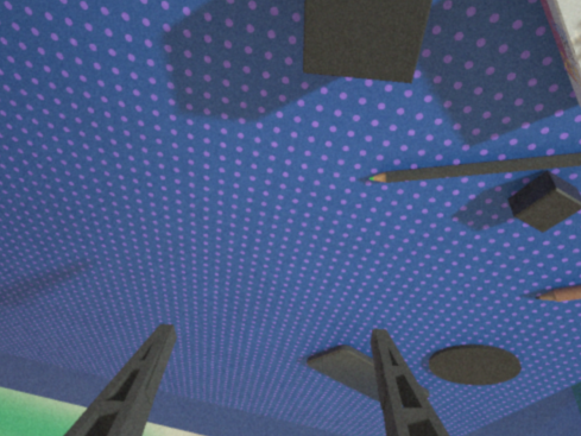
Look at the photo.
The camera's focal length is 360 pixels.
Identify whichever of the block seen at (x=545, y=202) and the coaster seen at (x=474, y=365) lies farther from the camera. Tell me briefly. -> The coaster lies farther out.
is the pencil seen at (x=503, y=166) nearer to camera compared to the phone seen at (x=349, y=368)
Answer yes or no. -> Yes
camera to the spot at pixel (x=378, y=405) distance pls
[cm] Tell me briefly. -> Approximately 49.4 cm.
